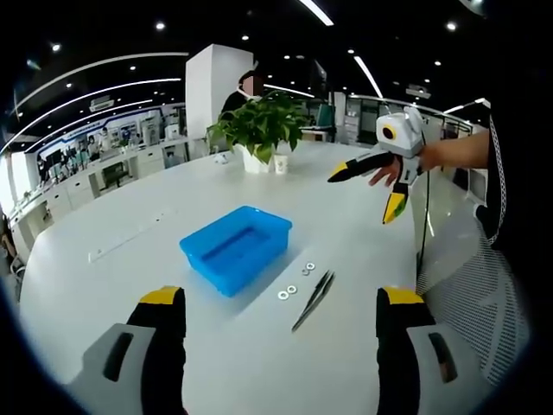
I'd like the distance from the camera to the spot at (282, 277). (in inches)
~10.9 in

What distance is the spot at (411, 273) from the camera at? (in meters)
~0.255 m

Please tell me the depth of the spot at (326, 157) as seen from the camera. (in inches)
~42.0 in

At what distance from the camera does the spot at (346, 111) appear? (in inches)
~187.7 in

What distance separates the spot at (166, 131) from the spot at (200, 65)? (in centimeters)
~154.6 cm

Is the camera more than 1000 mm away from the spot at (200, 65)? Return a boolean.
true

